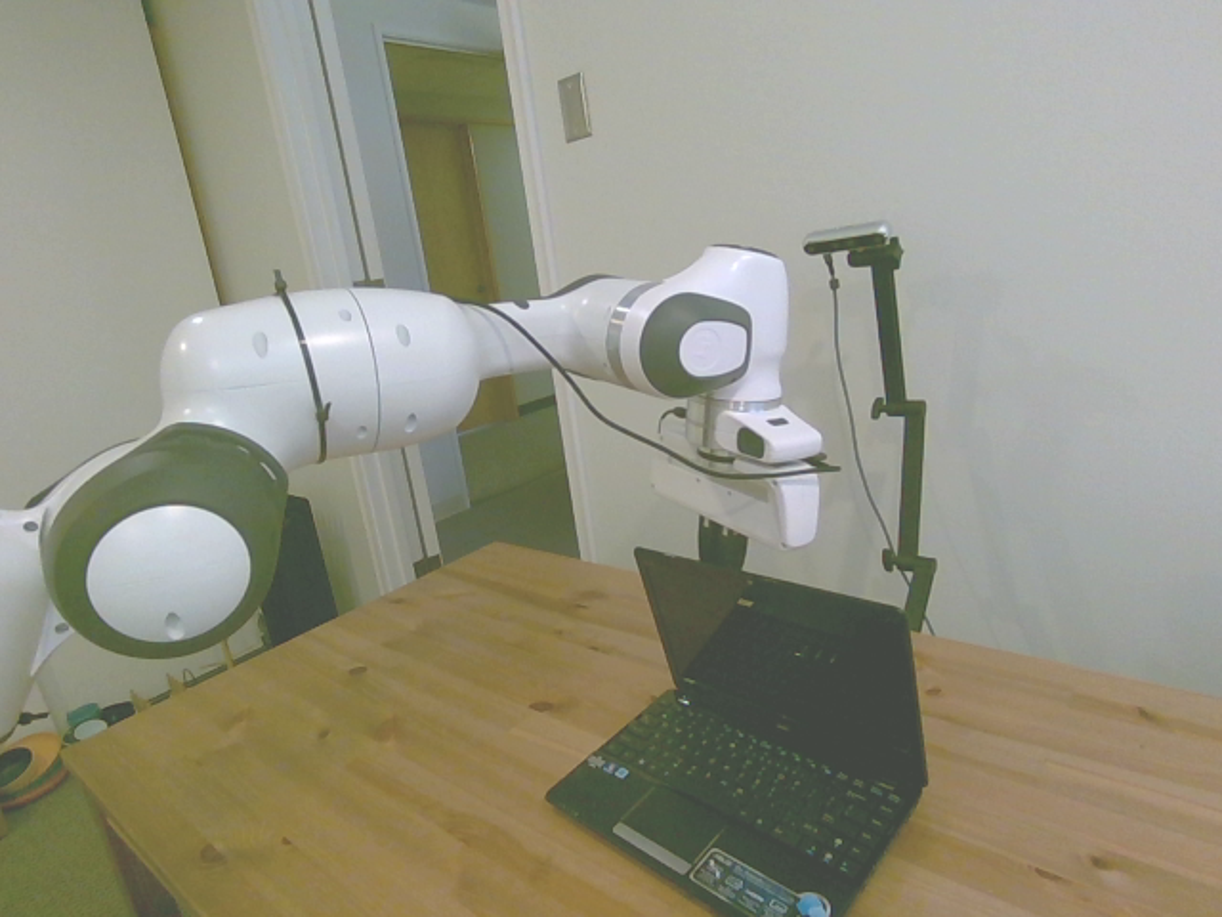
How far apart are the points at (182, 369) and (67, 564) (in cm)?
12.2
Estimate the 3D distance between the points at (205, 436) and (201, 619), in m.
0.094
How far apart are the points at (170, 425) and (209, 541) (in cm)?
9.3
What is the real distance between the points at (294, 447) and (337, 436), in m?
0.025
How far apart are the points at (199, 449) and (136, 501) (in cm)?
4.2
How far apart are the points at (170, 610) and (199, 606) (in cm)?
1.2
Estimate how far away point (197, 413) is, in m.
0.417
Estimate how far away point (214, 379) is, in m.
0.418
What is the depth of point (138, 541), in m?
0.354
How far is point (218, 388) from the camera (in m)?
0.419
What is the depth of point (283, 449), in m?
0.442
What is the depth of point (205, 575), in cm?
36.7
